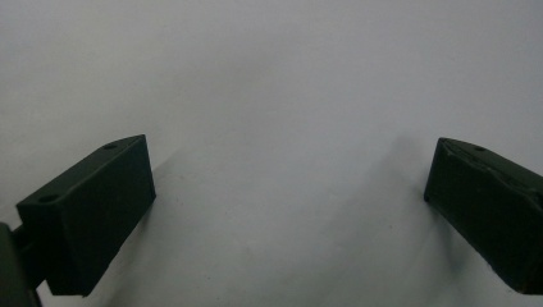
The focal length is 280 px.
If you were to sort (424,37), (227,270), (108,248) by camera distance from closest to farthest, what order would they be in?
(108,248), (227,270), (424,37)

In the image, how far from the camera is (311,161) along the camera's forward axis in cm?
10.2

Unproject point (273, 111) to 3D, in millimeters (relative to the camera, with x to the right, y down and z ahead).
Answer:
(1, -17, 110)

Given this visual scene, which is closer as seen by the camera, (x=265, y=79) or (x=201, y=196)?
(x=201, y=196)

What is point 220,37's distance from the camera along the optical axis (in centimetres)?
12.5

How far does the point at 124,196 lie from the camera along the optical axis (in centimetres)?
7.2

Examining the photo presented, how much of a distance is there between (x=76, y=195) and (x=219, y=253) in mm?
46

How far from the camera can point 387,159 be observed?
103 millimetres

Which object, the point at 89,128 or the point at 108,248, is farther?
the point at 89,128

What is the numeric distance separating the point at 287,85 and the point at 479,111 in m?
0.080

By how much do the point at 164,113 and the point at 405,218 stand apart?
0.097 metres

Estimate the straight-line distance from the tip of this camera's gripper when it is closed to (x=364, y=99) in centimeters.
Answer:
3.7

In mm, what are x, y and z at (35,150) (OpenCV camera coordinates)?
(-87, -1, 102)

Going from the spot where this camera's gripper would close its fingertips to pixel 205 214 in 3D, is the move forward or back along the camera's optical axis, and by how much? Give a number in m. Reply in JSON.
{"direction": "back", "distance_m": 0.018}

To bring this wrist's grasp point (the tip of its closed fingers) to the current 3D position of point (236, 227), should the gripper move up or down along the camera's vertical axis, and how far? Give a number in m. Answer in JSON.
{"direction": "down", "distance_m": 0.022}

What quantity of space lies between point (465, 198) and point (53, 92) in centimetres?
14.8

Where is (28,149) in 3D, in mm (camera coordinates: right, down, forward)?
(-90, -2, 102)

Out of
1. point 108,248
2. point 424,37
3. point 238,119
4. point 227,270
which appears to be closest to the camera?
point 108,248

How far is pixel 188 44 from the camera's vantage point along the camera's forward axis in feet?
0.404

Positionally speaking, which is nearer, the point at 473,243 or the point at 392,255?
the point at 473,243

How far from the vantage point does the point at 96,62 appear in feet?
0.388

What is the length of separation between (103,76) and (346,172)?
0.106 m

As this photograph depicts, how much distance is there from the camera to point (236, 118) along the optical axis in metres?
0.109

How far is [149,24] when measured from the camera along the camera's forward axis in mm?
127

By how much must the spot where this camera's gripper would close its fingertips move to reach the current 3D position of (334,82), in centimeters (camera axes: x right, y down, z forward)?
(1.7, -3.2, 0.5)

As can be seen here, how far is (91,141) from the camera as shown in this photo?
0.339 ft

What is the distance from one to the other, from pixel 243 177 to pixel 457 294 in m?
0.077
